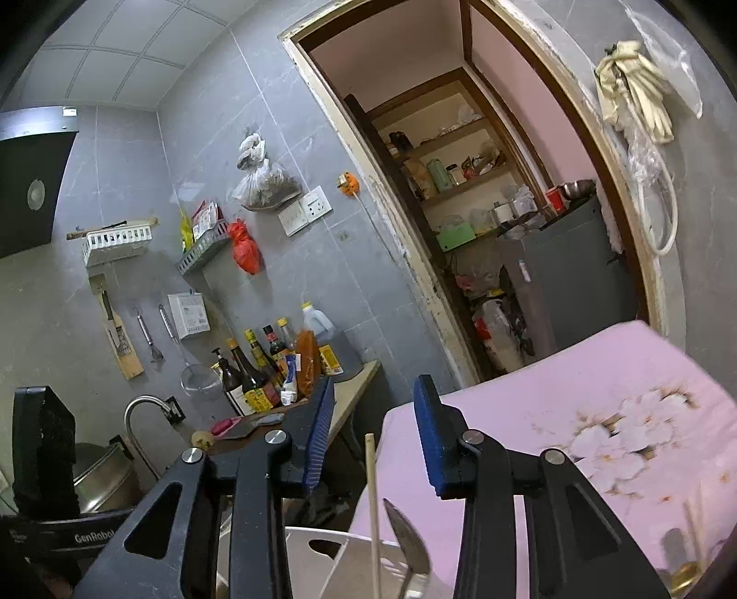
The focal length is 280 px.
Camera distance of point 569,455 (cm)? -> Somewhere near 22.3 centimetres.
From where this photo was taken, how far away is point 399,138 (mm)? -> Depth: 1786 millimetres.
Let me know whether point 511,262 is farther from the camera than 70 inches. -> no
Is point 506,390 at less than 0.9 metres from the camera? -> yes
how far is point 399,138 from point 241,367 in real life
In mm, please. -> roughly 1838 millimetres
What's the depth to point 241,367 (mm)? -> 806 millimetres or so.
